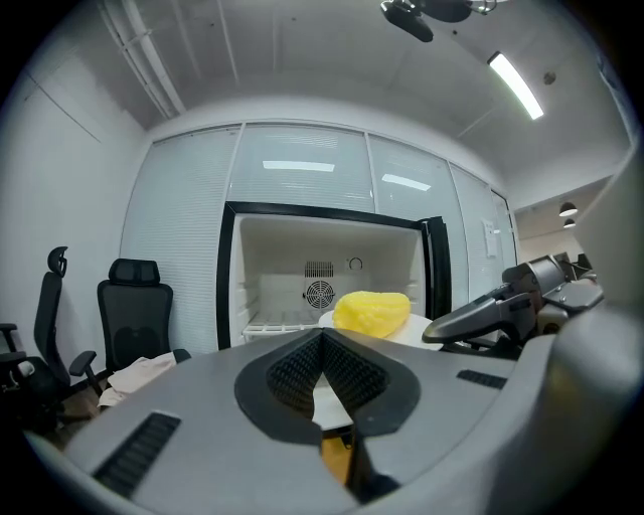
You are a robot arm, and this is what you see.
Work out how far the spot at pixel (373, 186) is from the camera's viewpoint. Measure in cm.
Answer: roughly 106 cm
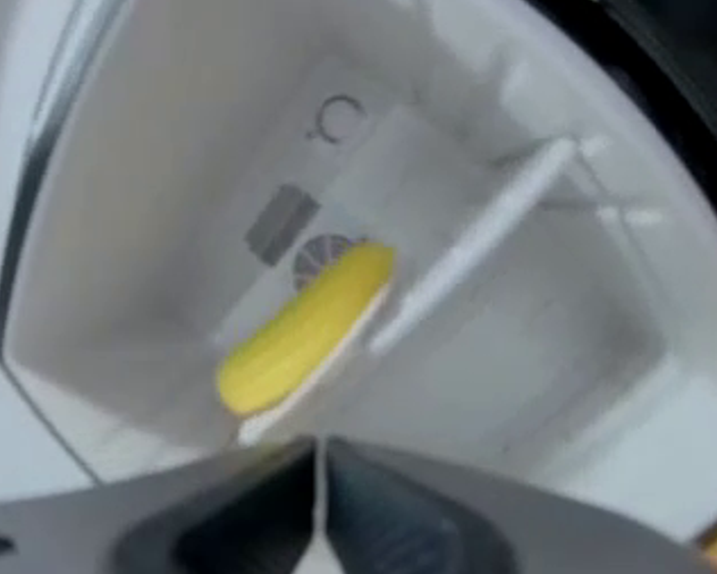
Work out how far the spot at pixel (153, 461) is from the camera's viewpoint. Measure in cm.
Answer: roughly 23 cm
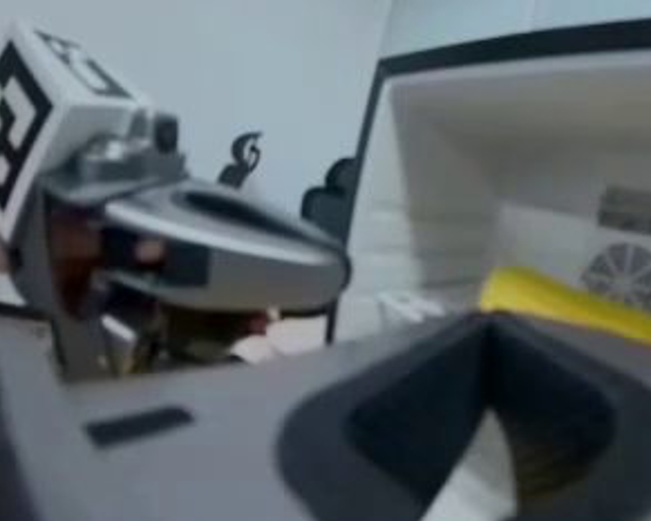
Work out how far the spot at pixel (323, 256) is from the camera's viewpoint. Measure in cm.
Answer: roughly 14 cm
